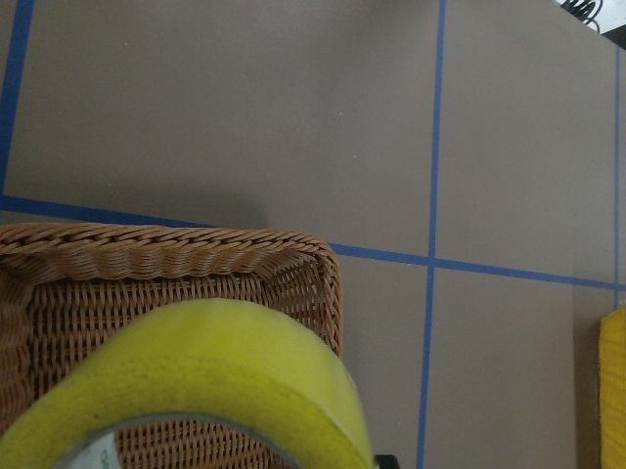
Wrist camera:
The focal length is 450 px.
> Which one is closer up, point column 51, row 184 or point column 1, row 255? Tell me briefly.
It looks like point column 1, row 255 is nearer.
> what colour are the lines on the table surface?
blue
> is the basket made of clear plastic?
No, the basket is a brown woven wicker-style one.
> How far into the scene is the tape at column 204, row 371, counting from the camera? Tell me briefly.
0.11 m or so.
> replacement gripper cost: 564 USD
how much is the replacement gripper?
564 USD
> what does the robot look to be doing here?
moving a ring-shaped object over a container
